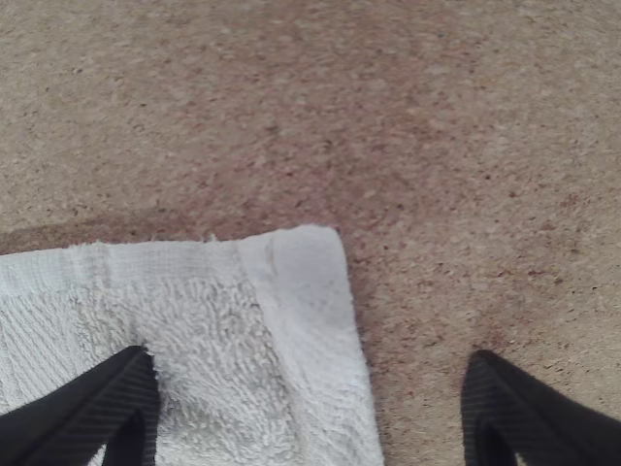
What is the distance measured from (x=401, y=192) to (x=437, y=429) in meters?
0.05

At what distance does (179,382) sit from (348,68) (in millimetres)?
70

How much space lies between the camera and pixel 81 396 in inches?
2.64

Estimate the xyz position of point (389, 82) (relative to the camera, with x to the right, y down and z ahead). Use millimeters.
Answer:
(13, -30, 95)

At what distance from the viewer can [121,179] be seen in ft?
0.32

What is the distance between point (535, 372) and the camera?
0.347 feet

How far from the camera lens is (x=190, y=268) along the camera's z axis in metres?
0.10

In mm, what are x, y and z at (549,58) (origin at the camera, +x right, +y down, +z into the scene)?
(47, -38, 93)

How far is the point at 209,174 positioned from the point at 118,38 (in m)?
0.04

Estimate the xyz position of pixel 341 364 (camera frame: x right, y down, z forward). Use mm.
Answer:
(4, 23, 101)

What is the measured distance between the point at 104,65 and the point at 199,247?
0.04 metres

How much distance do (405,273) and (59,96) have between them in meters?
0.08

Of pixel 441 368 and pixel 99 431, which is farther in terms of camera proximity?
pixel 441 368

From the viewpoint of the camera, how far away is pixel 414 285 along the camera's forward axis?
0.334 feet

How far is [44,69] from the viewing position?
0.09m

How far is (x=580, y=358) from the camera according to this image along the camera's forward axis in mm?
105

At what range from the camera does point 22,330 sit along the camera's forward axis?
0.338ft

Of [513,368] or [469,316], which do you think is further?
[469,316]

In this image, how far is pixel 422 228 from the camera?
0.10m

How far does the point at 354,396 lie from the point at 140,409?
4.2 cm

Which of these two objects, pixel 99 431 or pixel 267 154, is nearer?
pixel 99 431
